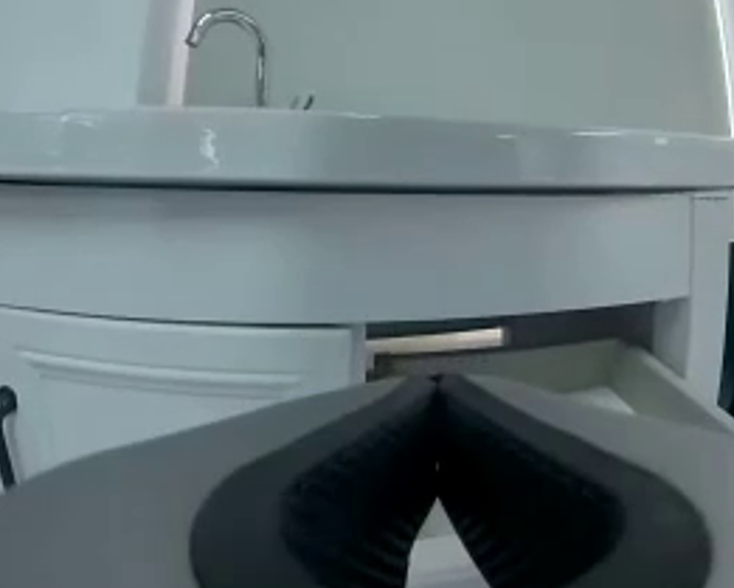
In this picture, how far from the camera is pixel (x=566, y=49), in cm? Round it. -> 85 cm
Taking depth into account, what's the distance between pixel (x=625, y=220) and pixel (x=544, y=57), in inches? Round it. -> 31 in
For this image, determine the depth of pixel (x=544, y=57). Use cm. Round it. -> 86 cm
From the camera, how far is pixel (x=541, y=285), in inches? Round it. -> 12 in
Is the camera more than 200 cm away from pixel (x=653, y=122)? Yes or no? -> No
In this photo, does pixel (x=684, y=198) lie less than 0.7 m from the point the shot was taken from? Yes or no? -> Yes
